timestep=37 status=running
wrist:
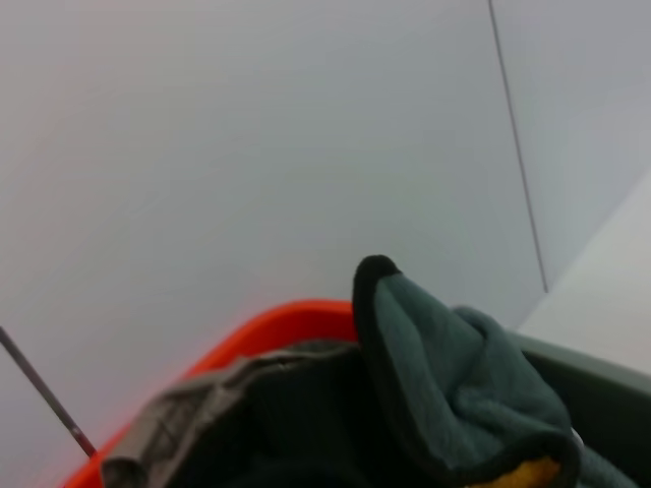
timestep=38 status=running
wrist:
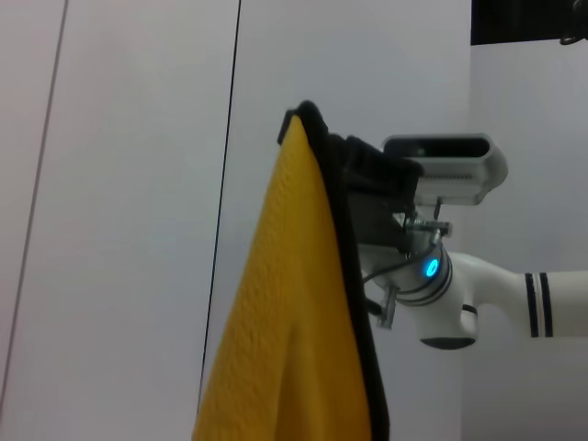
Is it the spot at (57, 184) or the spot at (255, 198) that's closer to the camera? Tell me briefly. Pretty sure it's the spot at (57, 184).
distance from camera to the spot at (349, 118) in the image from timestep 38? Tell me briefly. It's about 88.6 cm away.
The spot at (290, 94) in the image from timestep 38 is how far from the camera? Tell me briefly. Depth: 91.5 cm.
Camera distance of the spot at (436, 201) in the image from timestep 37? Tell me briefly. Around 42.6 cm.
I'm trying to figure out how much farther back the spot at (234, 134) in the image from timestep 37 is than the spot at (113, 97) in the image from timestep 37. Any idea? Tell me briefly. The spot at (234, 134) in the image from timestep 37 is farther by 4.3 cm.
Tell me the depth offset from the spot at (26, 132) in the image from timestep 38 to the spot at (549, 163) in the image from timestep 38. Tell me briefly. The spot at (549, 163) in the image from timestep 38 is farther by 50.9 cm.
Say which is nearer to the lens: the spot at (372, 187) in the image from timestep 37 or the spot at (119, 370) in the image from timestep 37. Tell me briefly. The spot at (119, 370) in the image from timestep 37 is the nearer one.
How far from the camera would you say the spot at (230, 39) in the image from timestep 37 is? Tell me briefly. Maybe 30.1 cm.
